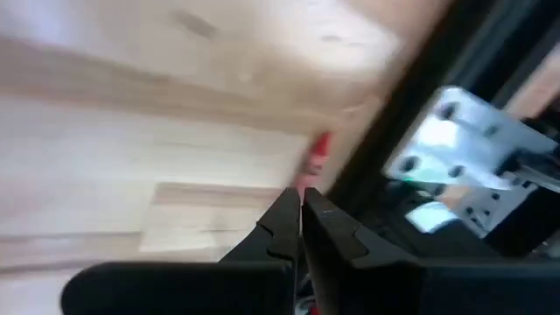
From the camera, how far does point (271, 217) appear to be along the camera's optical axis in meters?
0.080

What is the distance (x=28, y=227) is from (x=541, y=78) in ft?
0.886

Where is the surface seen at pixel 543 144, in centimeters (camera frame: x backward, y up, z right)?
(-20.7, 0.9, 19.5)

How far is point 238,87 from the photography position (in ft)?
0.349

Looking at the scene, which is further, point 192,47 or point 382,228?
point 382,228

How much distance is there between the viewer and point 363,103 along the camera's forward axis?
136mm

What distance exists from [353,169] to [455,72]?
6.7 centimetres

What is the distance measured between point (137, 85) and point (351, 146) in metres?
0.105

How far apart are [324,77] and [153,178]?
0.081 metres

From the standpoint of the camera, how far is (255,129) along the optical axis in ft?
0.395

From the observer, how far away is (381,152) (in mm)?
147

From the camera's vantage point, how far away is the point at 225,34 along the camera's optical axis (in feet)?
0.308

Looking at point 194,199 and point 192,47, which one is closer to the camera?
point 192,47

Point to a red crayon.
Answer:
(308,182)

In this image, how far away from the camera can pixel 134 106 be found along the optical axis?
0.313ft

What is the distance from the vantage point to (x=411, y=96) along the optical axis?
13.5cm

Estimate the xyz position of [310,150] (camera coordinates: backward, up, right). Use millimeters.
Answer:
(-141, 3, 16)
